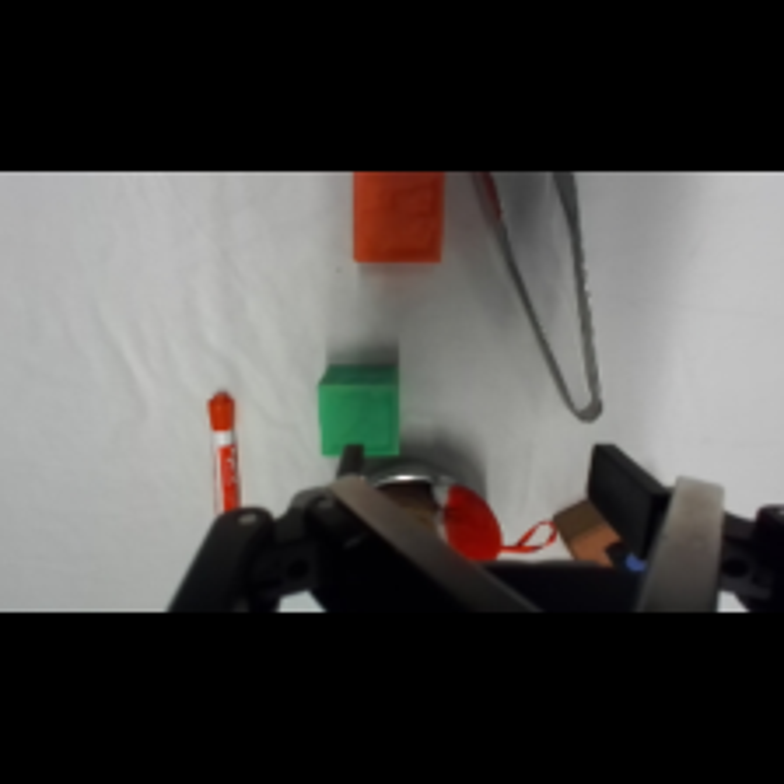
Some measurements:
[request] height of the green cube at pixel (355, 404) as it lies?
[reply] 2.0 inches
